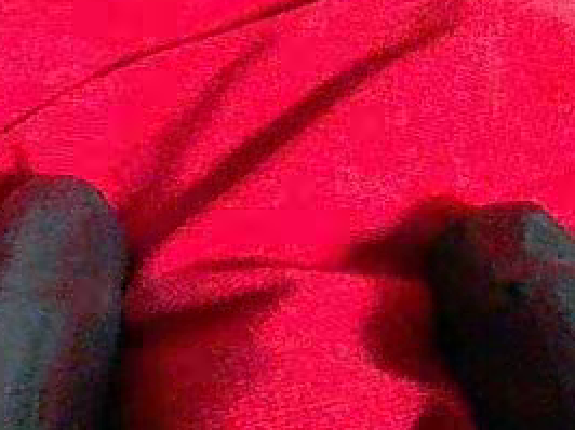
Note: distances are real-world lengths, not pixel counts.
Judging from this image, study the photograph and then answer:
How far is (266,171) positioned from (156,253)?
1.6 centimetres

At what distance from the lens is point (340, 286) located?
3.53 inches

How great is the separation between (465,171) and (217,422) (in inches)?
1.69

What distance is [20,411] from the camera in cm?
6.1

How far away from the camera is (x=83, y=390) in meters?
0.069

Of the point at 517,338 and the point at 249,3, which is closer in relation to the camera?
the point at 517,338

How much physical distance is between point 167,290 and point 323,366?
0.018 m

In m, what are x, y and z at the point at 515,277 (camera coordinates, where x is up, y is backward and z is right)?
(-0.006, -0.080, 0.020)

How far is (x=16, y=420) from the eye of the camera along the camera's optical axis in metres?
0.060

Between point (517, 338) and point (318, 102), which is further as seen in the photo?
point (318, 102)

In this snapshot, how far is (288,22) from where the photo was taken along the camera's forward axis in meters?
0.109

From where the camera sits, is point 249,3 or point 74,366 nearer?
point 74,366

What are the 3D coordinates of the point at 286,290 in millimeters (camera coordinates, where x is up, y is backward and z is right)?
(-7, -88, 0)

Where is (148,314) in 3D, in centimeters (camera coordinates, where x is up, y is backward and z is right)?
(-1.0, -8.9, -1.4)

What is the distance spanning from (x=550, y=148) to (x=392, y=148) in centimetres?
1.9

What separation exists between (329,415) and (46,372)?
1.04 inches

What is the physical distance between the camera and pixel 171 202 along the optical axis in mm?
99

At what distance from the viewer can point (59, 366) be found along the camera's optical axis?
0.066 m

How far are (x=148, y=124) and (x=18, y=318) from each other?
41 mm

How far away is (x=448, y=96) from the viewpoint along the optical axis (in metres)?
0.102

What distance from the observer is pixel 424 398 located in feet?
0.273
